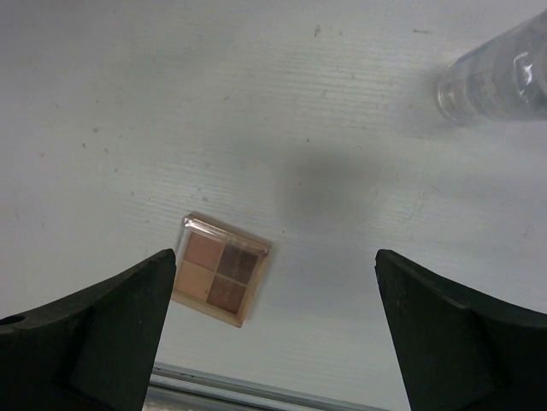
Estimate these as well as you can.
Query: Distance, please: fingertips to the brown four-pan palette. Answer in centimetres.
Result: 10.4
